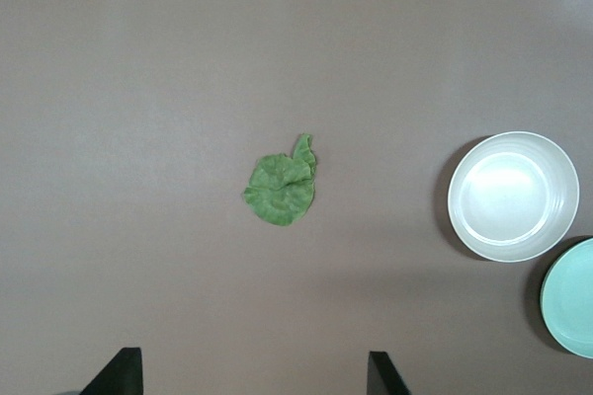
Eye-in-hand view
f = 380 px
- please estimate depth for the wrinkled green lettuce @ (280, 192)
- 59.8cm
- Aligning with the wrinkled green lettuce @ (280, 192). Lateral correction? Vertical correction?
- Right: 1.0cm, then up: 7.6cm
